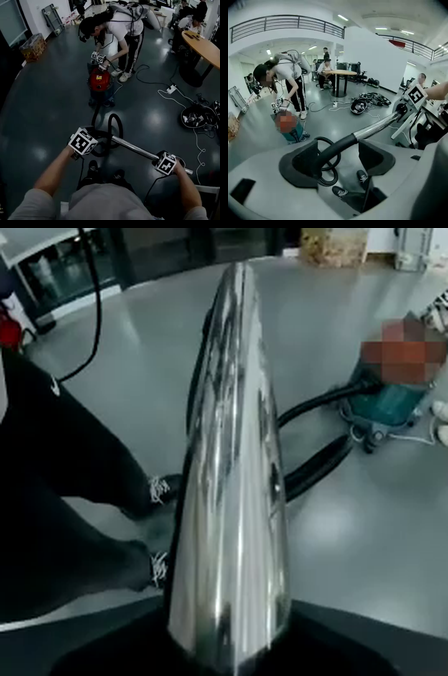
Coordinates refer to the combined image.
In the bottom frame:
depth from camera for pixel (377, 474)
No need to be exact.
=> 94 cm
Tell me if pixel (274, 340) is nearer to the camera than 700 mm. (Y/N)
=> N
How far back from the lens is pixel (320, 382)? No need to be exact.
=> 125 cm
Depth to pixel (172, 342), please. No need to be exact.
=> 155 cm
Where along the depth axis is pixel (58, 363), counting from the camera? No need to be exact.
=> 160 cm
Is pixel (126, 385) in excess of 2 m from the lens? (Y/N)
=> N
